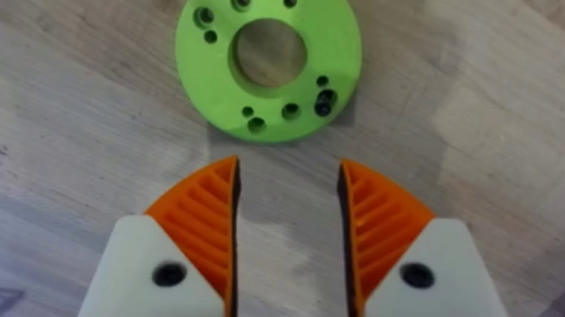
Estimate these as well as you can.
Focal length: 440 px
Q: What is the distance between the camera and the spot at pixel (92, 72), in mm? No need to be exact.
A: 238
Q: Estimate the distance from the camera to the spot at pixel (421, 14). Measure in mm. No need to be exact.
A: 223
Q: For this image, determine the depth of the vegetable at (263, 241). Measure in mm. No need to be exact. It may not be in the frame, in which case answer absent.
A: absent
